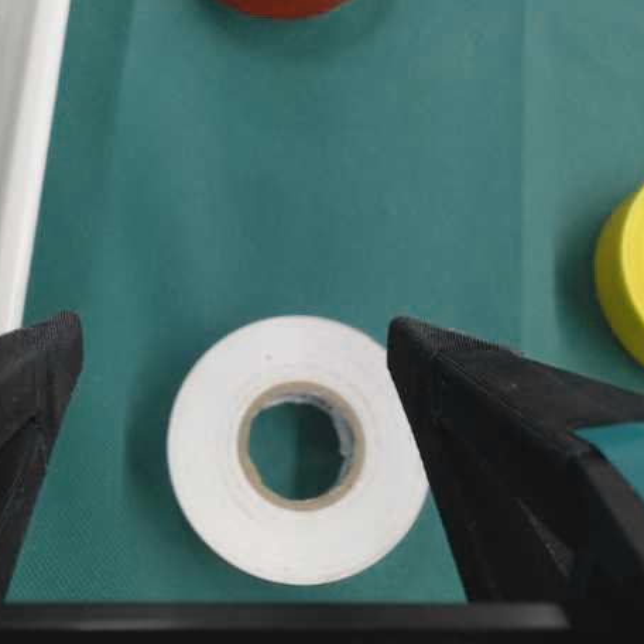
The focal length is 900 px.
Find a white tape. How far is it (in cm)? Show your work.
Location: (314, 360)
Edge pixels: (248, 326), (333, 581)
Apparent size = √((333 − 248)² + (581 − 326)²) = 269 px
Actual size ≈ 7.5 cm
Distance from the camera = focal length × actual size ÷ apparent size = 900 × 7.5 ÷ 269 = 25.1 cm
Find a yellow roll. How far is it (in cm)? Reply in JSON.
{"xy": [637, 259], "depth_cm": 27.7}
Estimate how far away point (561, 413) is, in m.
0.10
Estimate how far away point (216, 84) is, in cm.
30.7
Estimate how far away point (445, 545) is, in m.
0.27
